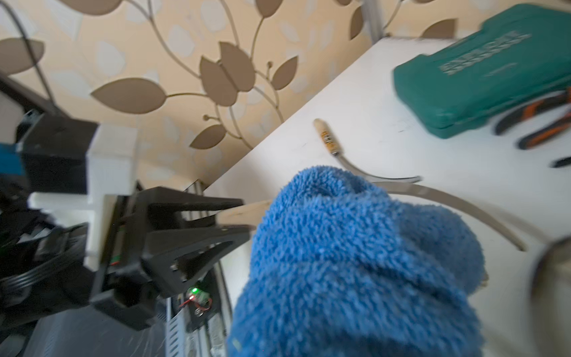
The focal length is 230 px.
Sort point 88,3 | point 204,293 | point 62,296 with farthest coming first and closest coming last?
point 88,3 → point 204,293 → point 62,296

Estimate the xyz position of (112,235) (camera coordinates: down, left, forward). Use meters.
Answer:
(0.040, 0.130, 0.167)

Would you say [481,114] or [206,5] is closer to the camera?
[481,114]

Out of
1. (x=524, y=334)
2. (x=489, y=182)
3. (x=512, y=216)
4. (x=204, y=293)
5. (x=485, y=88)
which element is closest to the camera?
(x=524, y=334)

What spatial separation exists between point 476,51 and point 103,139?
1.751 ft

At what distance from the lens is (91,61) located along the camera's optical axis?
49.6 cm

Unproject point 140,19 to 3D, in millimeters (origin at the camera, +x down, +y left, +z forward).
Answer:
(-338, 332, 497)

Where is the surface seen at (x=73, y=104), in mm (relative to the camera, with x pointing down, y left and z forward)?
(-164, 507, 521)

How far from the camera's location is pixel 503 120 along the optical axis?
331mm

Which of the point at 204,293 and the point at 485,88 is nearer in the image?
the point at 485,88

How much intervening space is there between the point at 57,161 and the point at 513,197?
43.9 centimetres

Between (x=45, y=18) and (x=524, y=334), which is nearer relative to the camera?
(x=524, y=334)

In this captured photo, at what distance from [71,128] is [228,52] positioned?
558 mm

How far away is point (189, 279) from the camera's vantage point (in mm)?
193

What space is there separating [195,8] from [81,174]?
1.849 ft

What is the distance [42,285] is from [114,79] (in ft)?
1.711

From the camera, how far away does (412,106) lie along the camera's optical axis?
1.353 feet

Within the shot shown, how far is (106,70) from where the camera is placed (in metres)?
0.515

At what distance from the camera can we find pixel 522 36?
0.356 metres

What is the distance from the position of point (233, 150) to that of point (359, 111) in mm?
413

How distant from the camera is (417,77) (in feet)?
1.370

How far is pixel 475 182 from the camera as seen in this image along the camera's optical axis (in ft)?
1.039

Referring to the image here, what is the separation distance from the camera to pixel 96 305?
0.475ft
